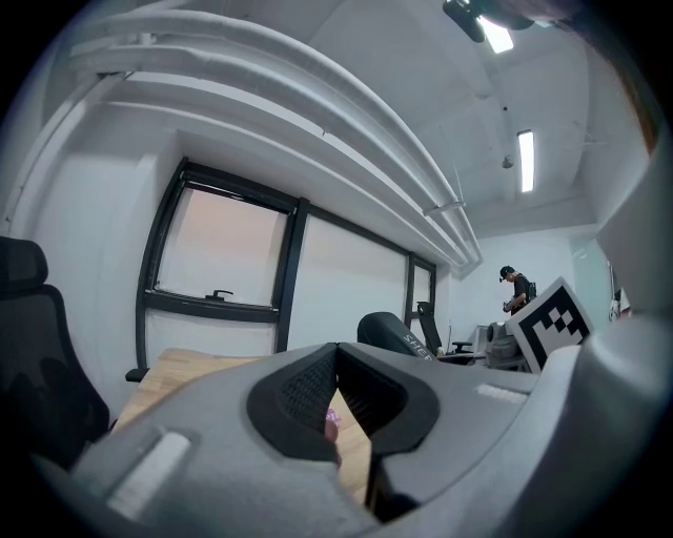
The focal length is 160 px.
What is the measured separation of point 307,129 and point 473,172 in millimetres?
2933

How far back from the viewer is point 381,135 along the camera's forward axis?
82.0 centimetres

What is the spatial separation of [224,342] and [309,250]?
0.913 meters

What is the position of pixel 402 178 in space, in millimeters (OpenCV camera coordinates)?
(514, -699, 1098)

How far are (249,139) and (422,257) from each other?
8.731 ft

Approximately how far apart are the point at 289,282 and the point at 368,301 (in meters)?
0.925

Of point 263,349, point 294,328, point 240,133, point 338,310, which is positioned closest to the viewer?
point 240,133

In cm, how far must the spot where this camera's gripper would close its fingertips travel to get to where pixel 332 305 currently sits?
129.5

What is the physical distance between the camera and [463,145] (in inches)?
62.56

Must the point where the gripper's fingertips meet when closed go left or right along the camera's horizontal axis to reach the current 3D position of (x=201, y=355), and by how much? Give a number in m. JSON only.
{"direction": "left", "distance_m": 0.588}

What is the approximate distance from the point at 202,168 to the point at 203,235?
1.530 ft

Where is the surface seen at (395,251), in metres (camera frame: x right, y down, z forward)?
(0.791, -0.205, 2.041)

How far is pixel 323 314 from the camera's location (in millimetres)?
1304

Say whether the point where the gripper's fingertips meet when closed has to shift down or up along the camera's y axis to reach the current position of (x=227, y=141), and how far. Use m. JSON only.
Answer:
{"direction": "up", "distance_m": 0.755}

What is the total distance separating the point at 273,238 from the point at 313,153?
26.57 inches

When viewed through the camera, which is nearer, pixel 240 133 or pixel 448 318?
pixel 240 133

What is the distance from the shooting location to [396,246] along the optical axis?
202.8 cm

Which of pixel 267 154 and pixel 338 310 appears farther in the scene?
pixel 338 310

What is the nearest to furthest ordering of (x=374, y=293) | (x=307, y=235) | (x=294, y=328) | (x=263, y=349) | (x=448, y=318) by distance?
(x=263, y=349)
(x=294, y=328)
(x=307, y=235)
(x=374, y=293)
(x=448, y=318)

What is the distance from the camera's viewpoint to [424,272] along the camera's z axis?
2551 mm

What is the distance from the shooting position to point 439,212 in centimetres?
142.7

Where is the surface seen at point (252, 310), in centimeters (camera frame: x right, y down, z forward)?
(-55.1, 28.8, 95.4)

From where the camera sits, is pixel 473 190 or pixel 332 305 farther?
pixel 473 190

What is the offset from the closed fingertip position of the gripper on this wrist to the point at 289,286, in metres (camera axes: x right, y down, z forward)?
(-0.334, 0.082, 0.961)

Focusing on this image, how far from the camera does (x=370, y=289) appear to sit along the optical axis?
1.690m

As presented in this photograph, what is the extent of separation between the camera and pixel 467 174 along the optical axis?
2.092 metres

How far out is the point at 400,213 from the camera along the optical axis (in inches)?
62.12
